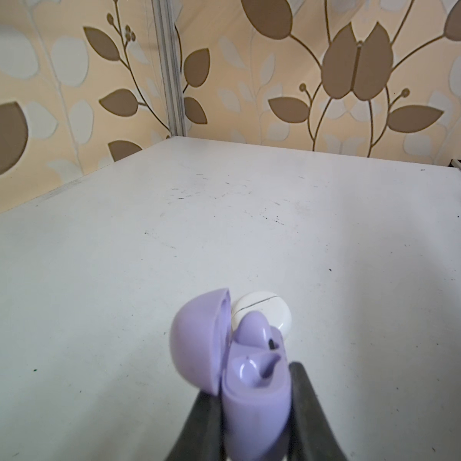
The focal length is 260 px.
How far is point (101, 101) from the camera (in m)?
0.531
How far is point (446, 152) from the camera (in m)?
0.608
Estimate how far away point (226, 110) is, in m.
0.723
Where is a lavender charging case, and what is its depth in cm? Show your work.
Position in the image: (236, 365)
Edges: (210, 394), (285, 350)
Span in the image = sqrt((285 - 210)^2 + (394 - 350)^2) = 87 px
True span ≈ 2.8 cm
Depth = focal length * true span / span in the image = 260 * 2.8 / 87 = 8.4 cm
